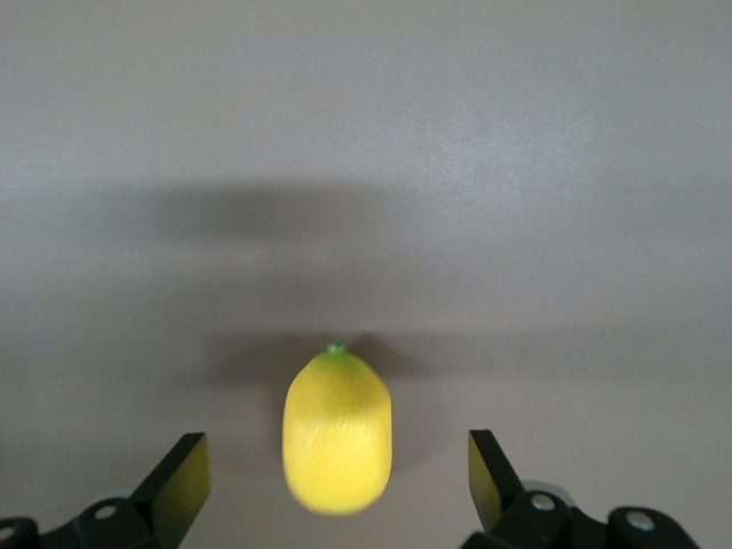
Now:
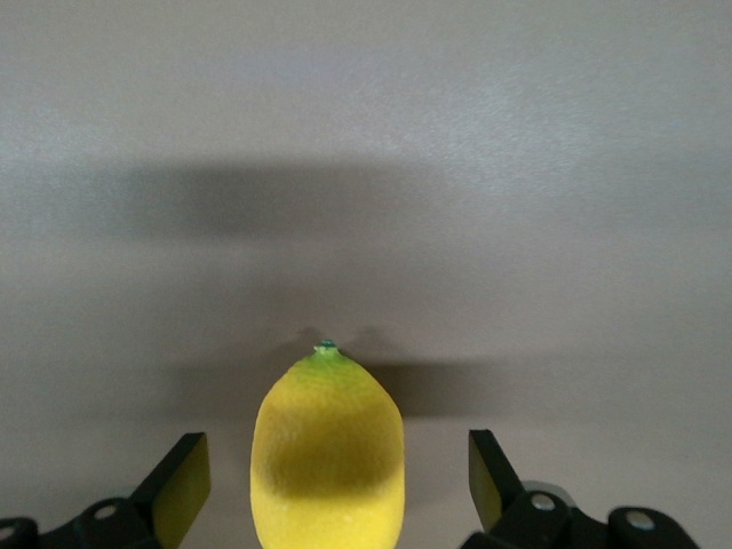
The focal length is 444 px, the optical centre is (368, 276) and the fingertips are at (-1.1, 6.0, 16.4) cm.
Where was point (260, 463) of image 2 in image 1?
[287, 440]
